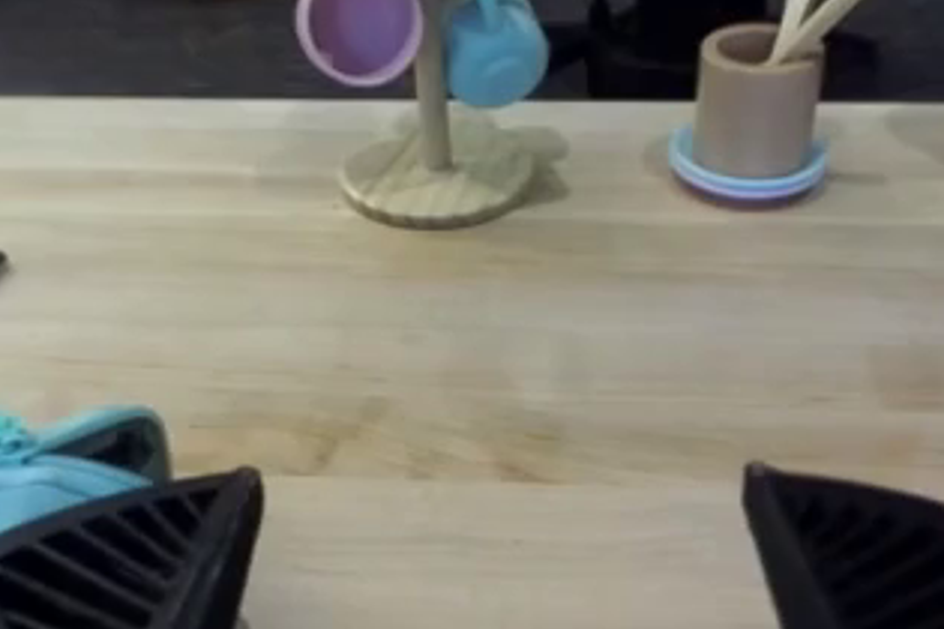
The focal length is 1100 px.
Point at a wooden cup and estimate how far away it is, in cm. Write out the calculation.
Position in the image: (753, 136)
Edges: (750, 176), (765, 24)
Size in pixels = √((765 - 750)² + (176 - 24)²) = 153 px
Physical size ≈ 7.8 cm
Distance from the camera = focal length · physical size / size in pixels = 1100 · 7.8 / 153 = 56.1 cm
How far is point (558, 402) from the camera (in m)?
0.435
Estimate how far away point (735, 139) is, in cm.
52.8
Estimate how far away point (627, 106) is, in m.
0.636
